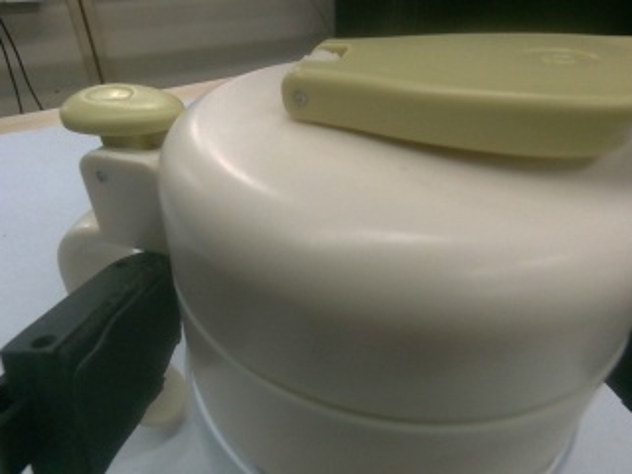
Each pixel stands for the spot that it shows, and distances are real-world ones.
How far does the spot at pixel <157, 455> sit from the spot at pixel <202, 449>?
Approx. 1.4 centimeters.

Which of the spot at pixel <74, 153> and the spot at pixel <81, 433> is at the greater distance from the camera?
The spot at pixel <74, 153>.

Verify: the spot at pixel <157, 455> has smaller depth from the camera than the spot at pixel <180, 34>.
Yes.

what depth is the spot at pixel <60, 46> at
Approx. 122.4 centimeters.

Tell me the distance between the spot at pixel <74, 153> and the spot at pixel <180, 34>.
Approx. 130.5 centimeters.

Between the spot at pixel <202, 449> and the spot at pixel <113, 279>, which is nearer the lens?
The spot at pixel <113, 279>.

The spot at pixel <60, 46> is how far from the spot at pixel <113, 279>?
Approx. 144.5 centimeters.

